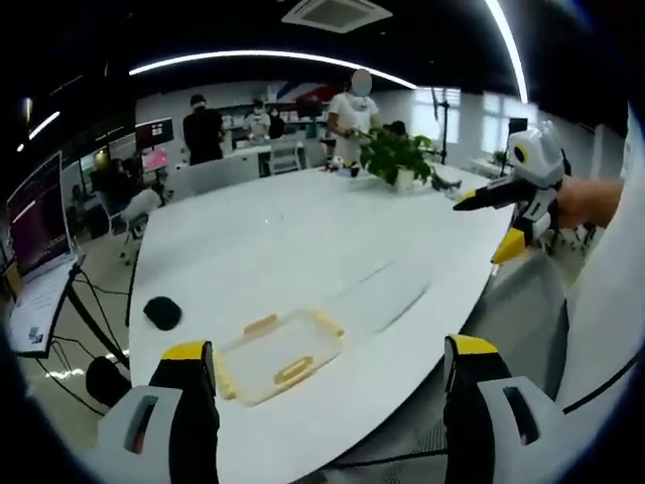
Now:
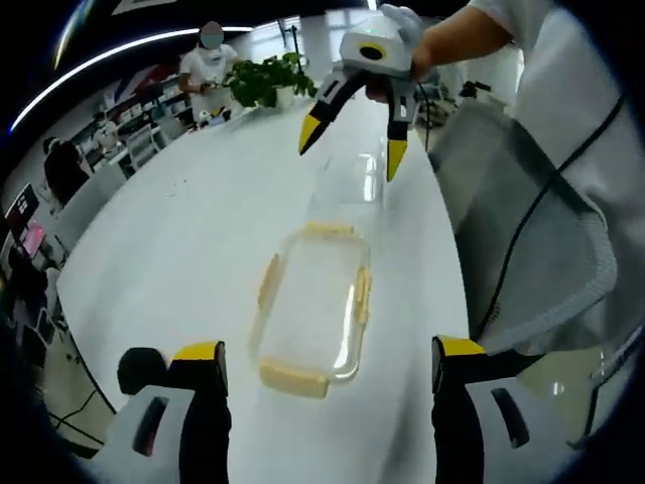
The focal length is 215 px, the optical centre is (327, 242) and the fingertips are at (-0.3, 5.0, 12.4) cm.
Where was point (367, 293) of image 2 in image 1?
[302, 376]
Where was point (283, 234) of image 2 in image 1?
[299, 303]
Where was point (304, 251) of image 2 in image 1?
[299, 326]
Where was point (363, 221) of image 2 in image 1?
[356, 331]
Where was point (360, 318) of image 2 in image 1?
[279, 384]
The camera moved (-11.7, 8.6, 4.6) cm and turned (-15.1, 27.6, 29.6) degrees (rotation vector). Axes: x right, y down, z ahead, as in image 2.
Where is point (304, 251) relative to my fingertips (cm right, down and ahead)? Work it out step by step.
Same point in image 1: (299, 326)
Lens distortion: small
Corrected for the turn = (299, 326) rotated by (15.1, -27.6, -29.6) degrees = (227, 305)
Shift in x = 227 - 304 = -77 px
Pixels from centre = 227 - 327 = -100 px
Depth = (focal length · move right - pixels from centre · move ahead) / shift = (215 · (-11.7) - (-100) · 4.6) / (-77) = (-2515.5 - (-460)) / (-77) = -2055.5 / (-77) = 26.7 cm
Right of the camera = (x - centre x) · depth / focal length = (304 - 327) · 26.7 / 215 = -2.9 cm
Down from the camera = (y - centre y) · depth / focal length = (251 - 242) · 26.7 / 215 = 1.1 cm
From the fingertips = (right, down, depth) - fingertips = (-2.9, 1.1, 26.7) - (-0.3, 5.0, 12.4) = (-2.6, -3.9, 14.3) cm
Is that point where the fingertips would close? no
